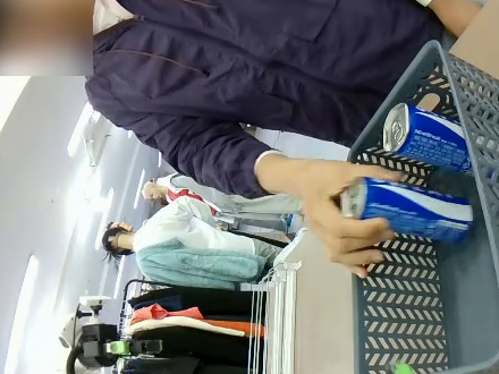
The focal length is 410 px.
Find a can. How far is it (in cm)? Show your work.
Position in the image: (415, 210)
Endpoints: (401, 232), (412, 187)
Size in the image = sqrt((412 - 401)^2 + (232 - 187)^2) = 46 px
Real size: about 5.4 cm
Depth = focal length * real size / size in the image = 410 * 5.4 / 46 = 48.1 cm
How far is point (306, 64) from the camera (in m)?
0.626
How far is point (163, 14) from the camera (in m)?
0.575
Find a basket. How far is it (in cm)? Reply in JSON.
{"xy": [430, 323], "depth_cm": 51.6}
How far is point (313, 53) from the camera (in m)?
0.615
